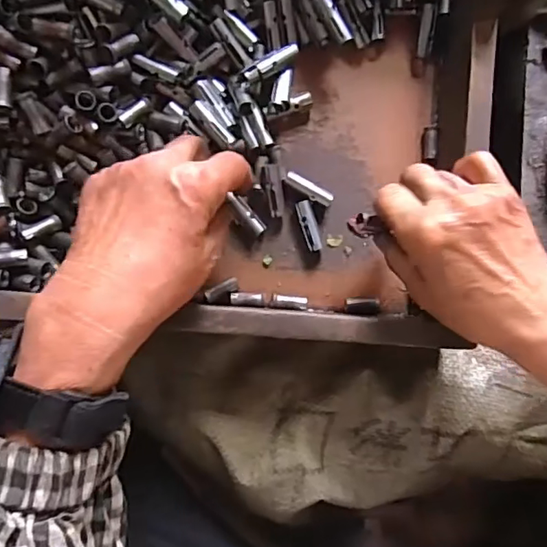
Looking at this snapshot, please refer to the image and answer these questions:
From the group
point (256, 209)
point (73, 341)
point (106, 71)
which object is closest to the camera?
point (73, 341)

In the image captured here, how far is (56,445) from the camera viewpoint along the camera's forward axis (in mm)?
254

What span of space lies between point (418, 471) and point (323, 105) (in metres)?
0.276

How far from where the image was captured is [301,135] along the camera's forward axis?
0.385 m

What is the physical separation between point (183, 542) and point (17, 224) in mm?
242

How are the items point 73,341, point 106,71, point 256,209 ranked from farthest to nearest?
point 256,209 → point 106,71 → point 73,341

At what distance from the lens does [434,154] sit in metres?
0.384

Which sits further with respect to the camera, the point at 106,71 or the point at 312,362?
the point at 312,362

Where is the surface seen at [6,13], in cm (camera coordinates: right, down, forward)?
(-15.5, -15.2, 31.2)

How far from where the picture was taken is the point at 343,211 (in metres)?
0.385

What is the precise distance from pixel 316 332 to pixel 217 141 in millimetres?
143

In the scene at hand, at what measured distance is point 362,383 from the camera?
0.386 metres

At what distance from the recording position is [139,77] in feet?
1.123

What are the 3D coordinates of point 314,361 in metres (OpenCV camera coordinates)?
(0.031, 0.063, 0.386)

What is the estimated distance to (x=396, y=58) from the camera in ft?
1.288

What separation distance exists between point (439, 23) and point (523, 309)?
9.04 inches

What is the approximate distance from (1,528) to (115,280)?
11.8 centimetres

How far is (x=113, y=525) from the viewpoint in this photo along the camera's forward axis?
0.309m

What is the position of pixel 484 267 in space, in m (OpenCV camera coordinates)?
(0.114, -0.004, 0.279)

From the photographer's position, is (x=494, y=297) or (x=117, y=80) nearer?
(x=494, y=297)

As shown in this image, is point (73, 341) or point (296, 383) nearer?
point (73, 341)

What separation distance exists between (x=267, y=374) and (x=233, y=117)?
0.599ft

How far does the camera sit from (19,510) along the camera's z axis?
0.824 feet
